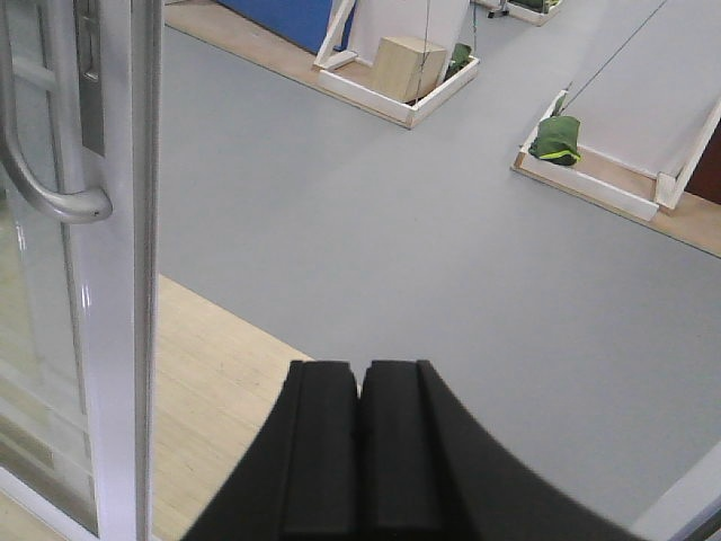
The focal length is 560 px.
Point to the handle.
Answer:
(77, 206)

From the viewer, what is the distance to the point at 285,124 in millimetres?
2443

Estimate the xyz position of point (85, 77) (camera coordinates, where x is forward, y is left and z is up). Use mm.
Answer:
(399, 199, 126)

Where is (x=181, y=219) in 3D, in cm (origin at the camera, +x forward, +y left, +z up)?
(176.3, 57.8, 10.8)

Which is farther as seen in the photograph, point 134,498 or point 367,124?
point 367,124

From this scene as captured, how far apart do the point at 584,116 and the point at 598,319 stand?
4.851 ft

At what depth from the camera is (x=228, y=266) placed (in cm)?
163.5

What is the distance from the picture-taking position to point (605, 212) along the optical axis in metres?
2.456

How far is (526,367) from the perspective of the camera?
5.222ft

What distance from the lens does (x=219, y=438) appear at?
1.173 m

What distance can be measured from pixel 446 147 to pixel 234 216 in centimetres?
119.9

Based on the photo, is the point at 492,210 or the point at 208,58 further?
the point at 208,58

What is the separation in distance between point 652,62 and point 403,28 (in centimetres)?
124.9

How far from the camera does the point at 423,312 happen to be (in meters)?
1.671

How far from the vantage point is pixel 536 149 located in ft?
8.463

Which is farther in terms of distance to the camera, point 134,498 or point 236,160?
point 236,160

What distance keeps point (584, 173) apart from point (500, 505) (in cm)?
289.1

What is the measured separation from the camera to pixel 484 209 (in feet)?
7.371
